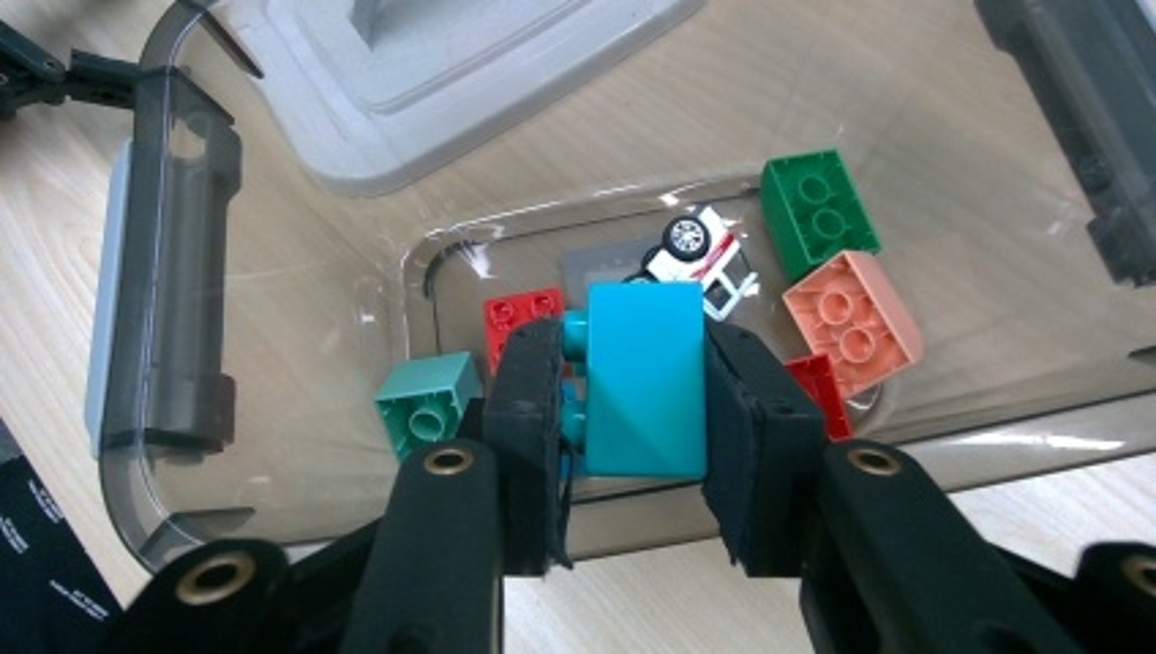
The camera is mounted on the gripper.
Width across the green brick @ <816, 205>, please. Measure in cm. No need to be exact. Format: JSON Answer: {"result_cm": 4}
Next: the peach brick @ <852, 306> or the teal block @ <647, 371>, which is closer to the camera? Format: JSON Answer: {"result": "teal block"}
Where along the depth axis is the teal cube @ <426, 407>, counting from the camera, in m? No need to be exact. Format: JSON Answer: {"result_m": 0.22}
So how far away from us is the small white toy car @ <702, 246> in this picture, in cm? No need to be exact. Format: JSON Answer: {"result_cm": 21}
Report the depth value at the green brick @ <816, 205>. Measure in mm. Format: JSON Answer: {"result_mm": 236}
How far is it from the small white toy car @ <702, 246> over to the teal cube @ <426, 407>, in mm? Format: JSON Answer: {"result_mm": 116}
